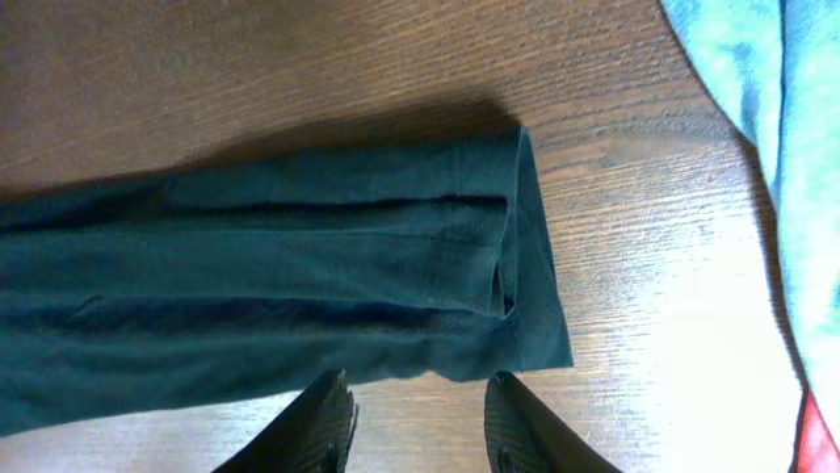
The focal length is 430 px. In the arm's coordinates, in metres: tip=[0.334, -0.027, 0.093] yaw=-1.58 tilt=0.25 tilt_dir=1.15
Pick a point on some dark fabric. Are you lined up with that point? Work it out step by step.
Dark fabric: at (202, 284)
Spot straight below the gripper: (464, 254)
Gap right in the image ~ -0.132 m
Gap up in the image ~ -0.029 m
Image right, in the arm's axes = (cos(yaw), sin(yaw)) = (cos(-1.58), sin(-1.58)) = (-0.009, -1.000)
Image up, in the arm's axes = (-sin(yaw), cos(yaw)) = (1.000, -0.009)
Move = gap right * image right + gap up * image up = -0.132 * (-0.009, -1.000) + (-0.029) * (1.000, -0.009) = (-0.028, 0.132) m
Target = tip + move = (0.334, -0.027) + (-0.028, 0.132) = (0.306, 0.105) m
Length of the move = sqrt((-0.028)**2 + 0.132**2) = 0.135 m
Lined up (within 0.02 m)? 0.135 >= 0.02, so no
